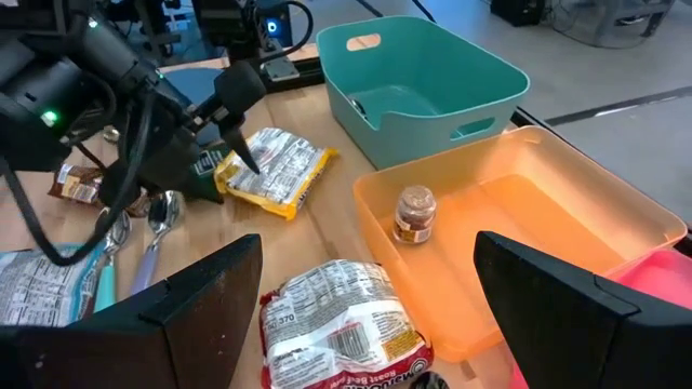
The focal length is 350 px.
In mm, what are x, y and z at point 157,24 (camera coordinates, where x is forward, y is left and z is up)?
(2669, 1429, 1287)

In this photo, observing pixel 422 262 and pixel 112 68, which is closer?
pixel 112 68

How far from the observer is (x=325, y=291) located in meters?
0.294

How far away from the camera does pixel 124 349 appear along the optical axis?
0.049 metres

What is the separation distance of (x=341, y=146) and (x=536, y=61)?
2721 millimetres

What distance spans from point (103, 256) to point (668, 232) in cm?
55.3

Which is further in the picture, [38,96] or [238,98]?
[238,98]

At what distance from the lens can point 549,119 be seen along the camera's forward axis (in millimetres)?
2076

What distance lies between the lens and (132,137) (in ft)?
0.935

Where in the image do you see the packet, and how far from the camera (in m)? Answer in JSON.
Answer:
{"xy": [270, 168], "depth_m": 0.419}

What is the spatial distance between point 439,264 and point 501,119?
0.174 meters

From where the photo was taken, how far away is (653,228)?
340 mm

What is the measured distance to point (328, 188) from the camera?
449 mm

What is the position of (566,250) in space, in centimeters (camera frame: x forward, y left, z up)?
(37.4, -23.8, -6.2)

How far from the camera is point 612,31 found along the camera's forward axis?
2926 millimetres

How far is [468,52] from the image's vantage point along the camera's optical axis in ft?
1.584

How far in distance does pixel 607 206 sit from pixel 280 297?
1.195 ft

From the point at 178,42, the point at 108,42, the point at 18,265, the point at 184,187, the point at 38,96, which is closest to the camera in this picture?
the point at 38,96
